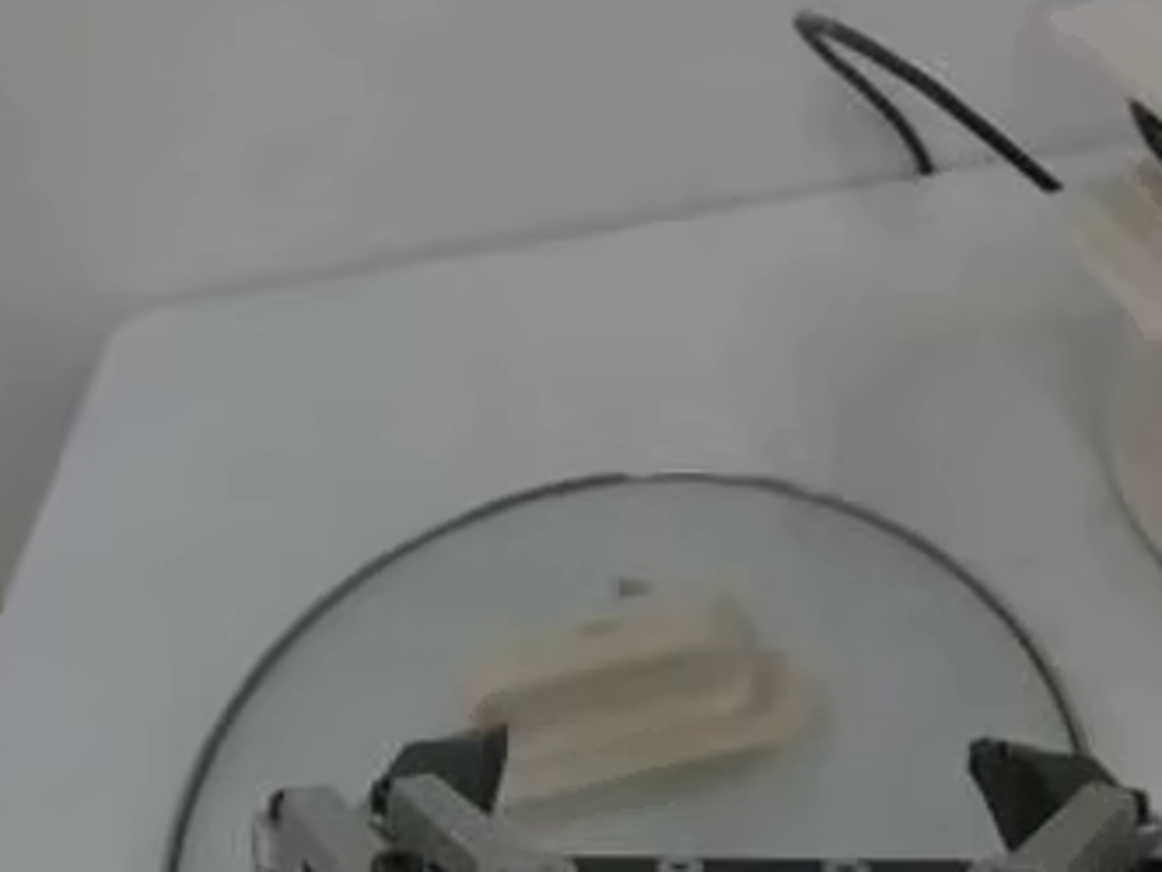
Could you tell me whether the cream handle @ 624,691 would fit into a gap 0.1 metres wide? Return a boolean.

True

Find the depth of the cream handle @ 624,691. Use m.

It's roughly 0.324 metres from the lens.

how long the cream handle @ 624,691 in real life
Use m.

Looks like 0.092 metres.

